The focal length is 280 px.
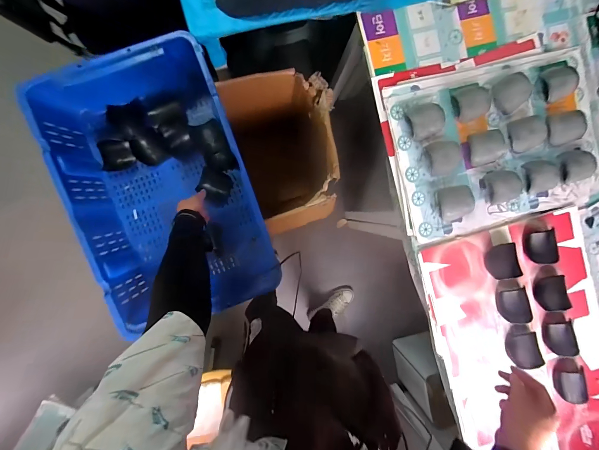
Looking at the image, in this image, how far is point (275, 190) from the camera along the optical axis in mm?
1350

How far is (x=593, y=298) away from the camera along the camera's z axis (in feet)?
2.646

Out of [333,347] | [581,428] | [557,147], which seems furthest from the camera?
[581,428]

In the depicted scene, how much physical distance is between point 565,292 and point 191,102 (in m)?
1.196

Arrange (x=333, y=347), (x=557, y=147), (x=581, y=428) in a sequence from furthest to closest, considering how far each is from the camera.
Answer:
(x=581, y=428)
(x=557, y=147)
(x=333, y=347)

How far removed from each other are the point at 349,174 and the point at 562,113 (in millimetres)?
822

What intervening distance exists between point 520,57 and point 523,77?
7.0cm

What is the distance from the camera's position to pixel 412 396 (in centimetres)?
152.0

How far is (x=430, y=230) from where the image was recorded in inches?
29.24

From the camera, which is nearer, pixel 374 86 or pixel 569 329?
pixel 374 86

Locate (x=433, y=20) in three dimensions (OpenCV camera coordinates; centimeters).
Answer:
(35.5, -54.0, 73.8)

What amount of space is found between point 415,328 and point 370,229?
553 millimetres

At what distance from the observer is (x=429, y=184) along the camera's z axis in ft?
2.424

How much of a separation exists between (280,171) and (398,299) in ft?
3.016

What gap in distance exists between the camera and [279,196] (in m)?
1.357

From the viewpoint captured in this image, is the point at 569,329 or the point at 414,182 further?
the point at 569,329

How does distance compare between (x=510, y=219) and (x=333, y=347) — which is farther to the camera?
(x=510, y=219)

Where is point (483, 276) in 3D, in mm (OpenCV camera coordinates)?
(498, 140, 763)

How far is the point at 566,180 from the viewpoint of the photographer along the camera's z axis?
76.8cm

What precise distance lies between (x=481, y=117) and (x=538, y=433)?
70.1 centimetres

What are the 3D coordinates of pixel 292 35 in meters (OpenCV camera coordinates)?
(-0.032, -0.898, 1.325)

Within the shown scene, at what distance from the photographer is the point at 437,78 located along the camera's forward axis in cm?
74.8

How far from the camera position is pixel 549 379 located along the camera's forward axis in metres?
0.811
